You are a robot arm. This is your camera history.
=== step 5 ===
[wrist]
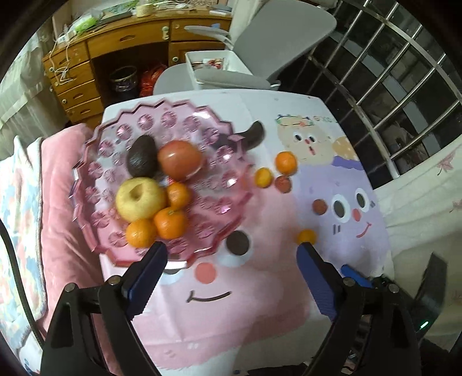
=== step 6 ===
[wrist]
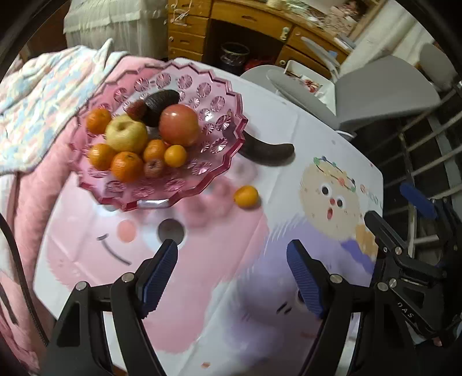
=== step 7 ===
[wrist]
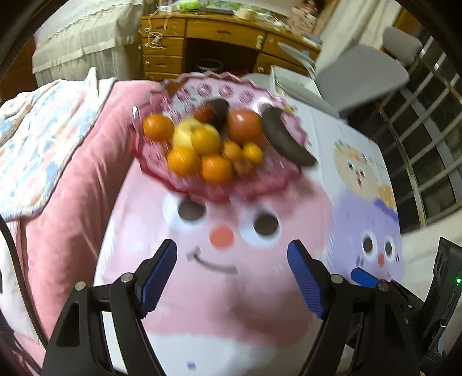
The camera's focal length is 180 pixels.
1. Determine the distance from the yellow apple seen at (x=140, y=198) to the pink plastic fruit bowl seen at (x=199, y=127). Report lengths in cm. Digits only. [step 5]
15.9
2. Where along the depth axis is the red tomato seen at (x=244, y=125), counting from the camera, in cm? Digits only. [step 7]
25.7
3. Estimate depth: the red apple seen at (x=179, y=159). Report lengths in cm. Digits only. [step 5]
24.3
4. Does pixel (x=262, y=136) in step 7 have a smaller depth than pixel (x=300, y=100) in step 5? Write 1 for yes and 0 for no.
1
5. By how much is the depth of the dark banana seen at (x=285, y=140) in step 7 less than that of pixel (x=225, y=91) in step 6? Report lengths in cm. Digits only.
3.4
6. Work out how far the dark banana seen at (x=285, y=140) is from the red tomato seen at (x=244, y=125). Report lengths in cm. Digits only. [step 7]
7.0
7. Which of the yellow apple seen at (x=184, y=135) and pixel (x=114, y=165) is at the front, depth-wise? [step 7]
yellow apple seen at (x=184, y=135)
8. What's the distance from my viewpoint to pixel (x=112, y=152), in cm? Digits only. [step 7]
43.2
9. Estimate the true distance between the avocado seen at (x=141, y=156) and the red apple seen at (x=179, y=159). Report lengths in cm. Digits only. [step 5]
6.1
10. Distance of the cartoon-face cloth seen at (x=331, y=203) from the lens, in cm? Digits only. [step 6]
31.3
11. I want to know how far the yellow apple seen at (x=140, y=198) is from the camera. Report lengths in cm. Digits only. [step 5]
21.2
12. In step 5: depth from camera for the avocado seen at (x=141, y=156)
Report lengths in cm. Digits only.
23.9
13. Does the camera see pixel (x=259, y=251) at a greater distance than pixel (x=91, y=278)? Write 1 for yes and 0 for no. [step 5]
0
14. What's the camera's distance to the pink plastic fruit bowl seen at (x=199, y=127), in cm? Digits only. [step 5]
29.1
